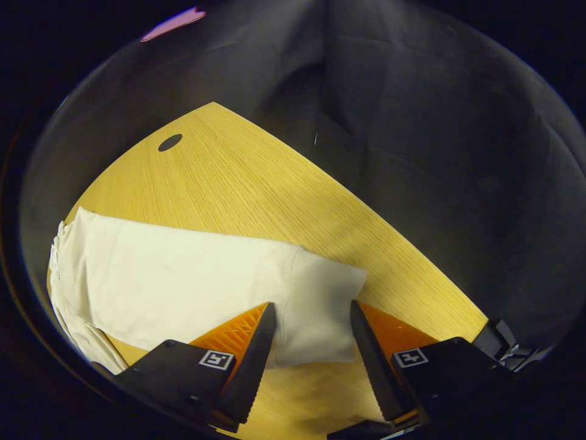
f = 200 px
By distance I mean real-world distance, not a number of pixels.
Query: Straight-line distance, pixel (339, 352) to pixel (403, 179)?
Result: Just about 534 millimeters.
Query: Judging from the image, how far is pixel (314, 171) from pixel (284, 158)?
Result: Just about 48 millimeters.
Query: What's the spatial distance between pixel (174, 108) and pixel (466, 225)?
Result: Roughly 882 millimeters in a straight line.
Query: Depth of pixel (403, 179) minus depth of pixel (284, 158)?
Result: That's about 255 millimeters.
